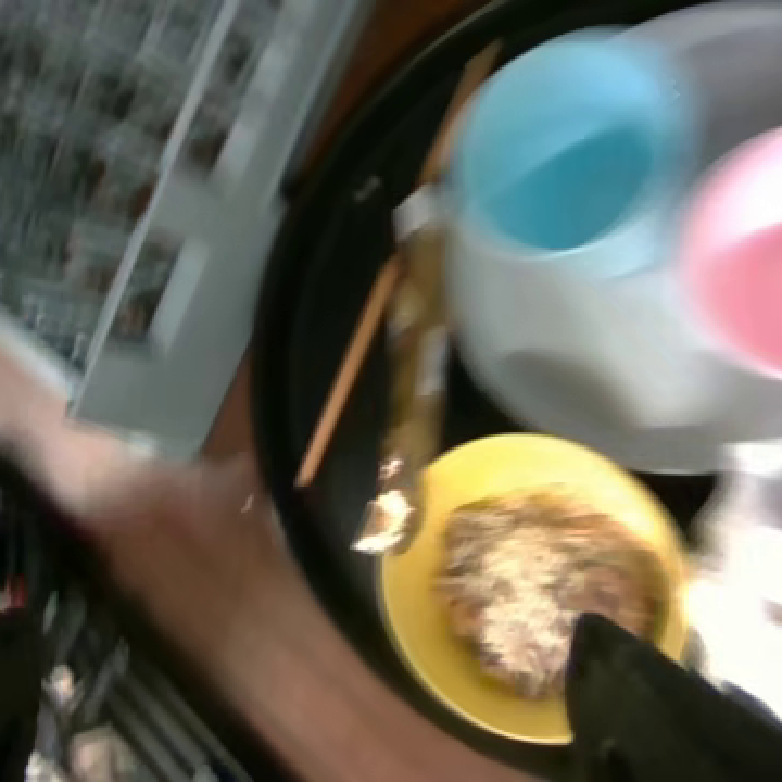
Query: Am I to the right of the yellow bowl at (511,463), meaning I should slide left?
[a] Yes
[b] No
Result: [b]
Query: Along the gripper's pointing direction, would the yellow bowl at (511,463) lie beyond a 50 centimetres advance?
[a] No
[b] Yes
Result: [a]
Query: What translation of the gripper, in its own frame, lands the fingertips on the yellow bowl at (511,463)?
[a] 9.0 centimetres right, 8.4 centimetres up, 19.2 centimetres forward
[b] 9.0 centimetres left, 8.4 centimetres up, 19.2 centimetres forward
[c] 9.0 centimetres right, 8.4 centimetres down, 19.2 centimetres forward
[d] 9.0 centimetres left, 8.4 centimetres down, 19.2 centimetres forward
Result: [c]
